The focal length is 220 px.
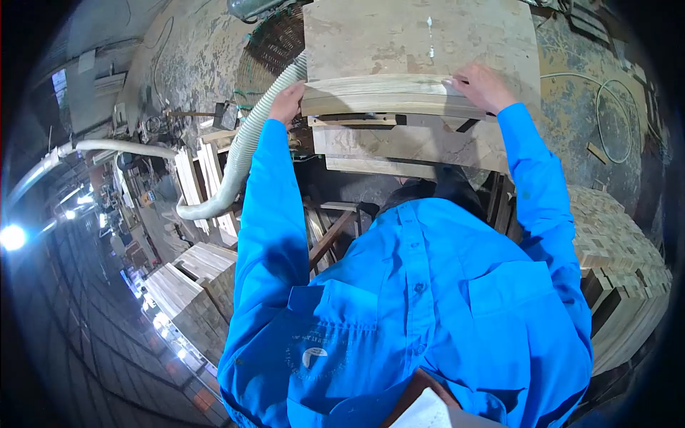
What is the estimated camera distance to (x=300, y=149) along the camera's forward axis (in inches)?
38.39

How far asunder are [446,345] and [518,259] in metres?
0.143

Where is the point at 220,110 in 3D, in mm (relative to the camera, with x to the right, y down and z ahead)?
(-1256, -1072, 1786)

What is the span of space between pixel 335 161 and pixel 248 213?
0.349 metres

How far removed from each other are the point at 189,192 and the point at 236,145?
1259 millimetres

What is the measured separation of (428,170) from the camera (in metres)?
0.547

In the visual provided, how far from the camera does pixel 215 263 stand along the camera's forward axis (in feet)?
3.210

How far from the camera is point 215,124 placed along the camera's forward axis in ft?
6.211

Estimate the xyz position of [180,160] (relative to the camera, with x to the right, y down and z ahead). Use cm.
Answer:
(-154.2, -51.8, 160.2)

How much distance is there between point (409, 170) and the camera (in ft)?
1.862

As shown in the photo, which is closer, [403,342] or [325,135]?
[403,342]

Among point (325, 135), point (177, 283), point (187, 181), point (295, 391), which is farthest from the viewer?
point (187, 181)

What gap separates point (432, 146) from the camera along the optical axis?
49.1cm

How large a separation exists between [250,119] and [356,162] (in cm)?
51.2

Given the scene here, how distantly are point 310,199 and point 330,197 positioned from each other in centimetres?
21.3

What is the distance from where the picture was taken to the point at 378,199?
62.13 inches

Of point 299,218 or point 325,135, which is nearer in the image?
point 299,218

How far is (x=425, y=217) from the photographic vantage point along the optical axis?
384 mm

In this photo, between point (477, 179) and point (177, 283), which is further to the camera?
point (477, 179)

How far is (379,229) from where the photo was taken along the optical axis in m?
0.406

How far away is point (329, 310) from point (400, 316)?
82mm

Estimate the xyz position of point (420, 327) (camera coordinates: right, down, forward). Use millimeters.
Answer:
(78, 114, 194)

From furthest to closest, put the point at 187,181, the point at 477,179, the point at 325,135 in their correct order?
1. the point at 187,181
2. the point at 477,179
3. the point at 325,135
